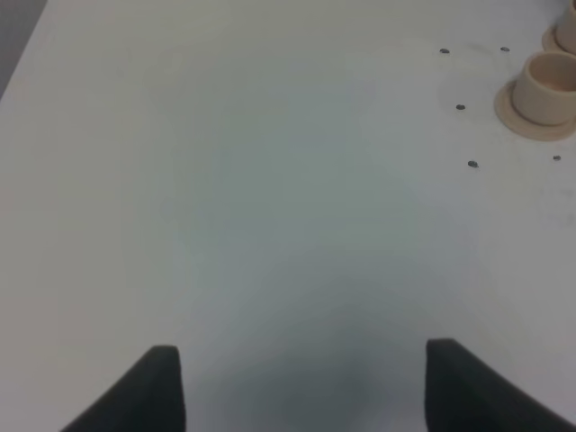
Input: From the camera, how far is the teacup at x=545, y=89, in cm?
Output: Looks like 36.4 cm.
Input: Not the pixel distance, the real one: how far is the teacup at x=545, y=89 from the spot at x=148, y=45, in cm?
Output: Roughly 30.6 cm in a straight line.
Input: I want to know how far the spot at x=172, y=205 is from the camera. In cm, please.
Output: I'd say 35.3 cm.
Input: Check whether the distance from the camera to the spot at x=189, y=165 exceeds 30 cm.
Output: yes
